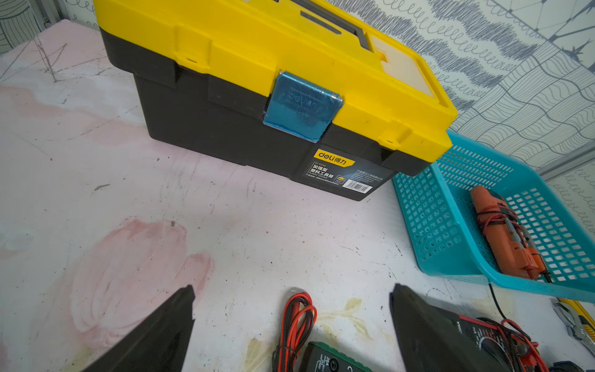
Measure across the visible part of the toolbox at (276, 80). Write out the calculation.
True size: about 33.3 cm
Endpoints: (100, 27), (445, 132)
Size in the image = sqrt((445 - 100)^2 + (132 - 27)^2) = 361 px
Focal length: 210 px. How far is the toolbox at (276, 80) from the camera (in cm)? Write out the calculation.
Distance from the camera = focal length * true size / size in the image = 210 * 33.3 / 361 = 19.4 cm
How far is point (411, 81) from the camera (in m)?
0.232
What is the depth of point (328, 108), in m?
0.201
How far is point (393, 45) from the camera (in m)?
0.281
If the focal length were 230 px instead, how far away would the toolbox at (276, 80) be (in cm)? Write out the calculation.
Distance from the camera = focal length * true size / size in the image = 230 * 33.3 / 361 = 21.2 cm
